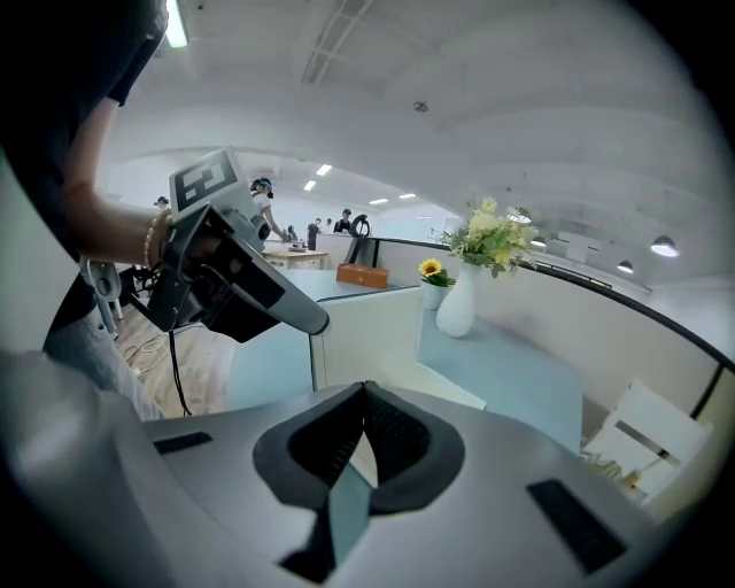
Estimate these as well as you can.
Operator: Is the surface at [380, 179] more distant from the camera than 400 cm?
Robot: No.
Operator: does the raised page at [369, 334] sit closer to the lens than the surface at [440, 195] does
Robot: Yes.
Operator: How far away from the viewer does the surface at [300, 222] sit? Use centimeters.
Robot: 471.6 cm.
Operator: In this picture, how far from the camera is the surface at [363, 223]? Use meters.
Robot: 1.199 m.
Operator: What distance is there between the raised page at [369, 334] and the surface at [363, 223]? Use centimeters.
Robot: 118.9 cm.
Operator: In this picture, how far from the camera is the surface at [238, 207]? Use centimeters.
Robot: 11.7 cm.
